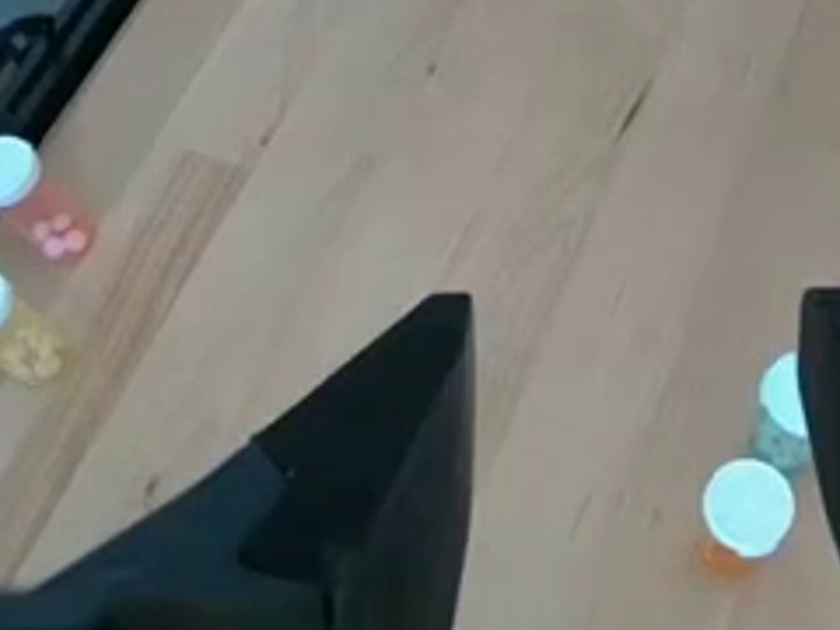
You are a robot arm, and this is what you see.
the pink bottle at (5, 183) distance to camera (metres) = 0.408
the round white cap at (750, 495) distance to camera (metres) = 0.332
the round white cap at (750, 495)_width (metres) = 0.026
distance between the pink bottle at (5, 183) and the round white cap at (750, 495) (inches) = 11.2
